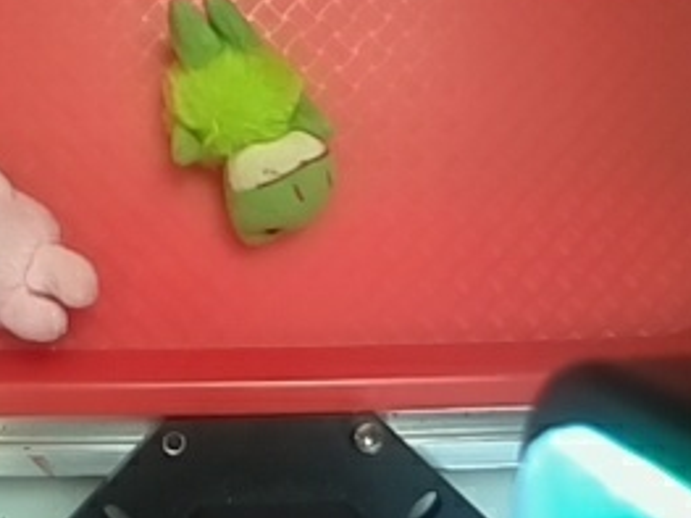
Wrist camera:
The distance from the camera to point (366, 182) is 12.1 in.
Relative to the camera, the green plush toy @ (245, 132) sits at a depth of 11.0 in.
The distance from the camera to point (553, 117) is 12.6 in.
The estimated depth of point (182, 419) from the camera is 11.0 in.
